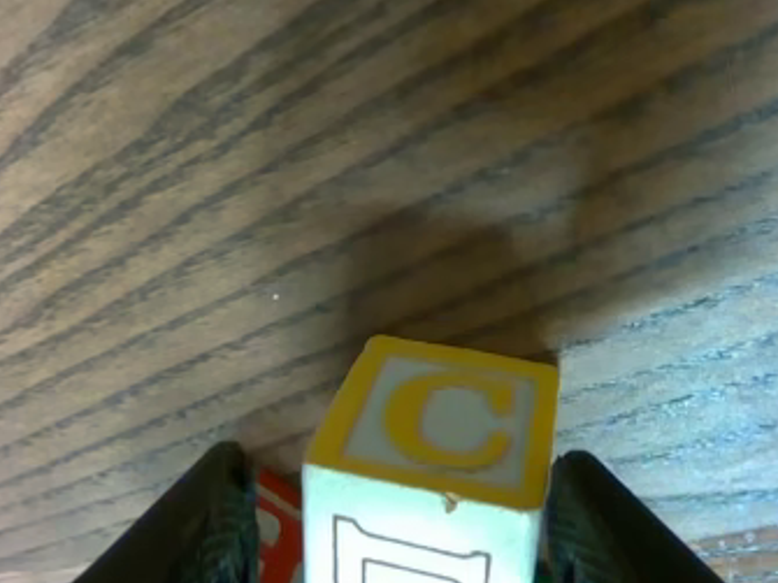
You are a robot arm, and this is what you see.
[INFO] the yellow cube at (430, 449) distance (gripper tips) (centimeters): 0.6
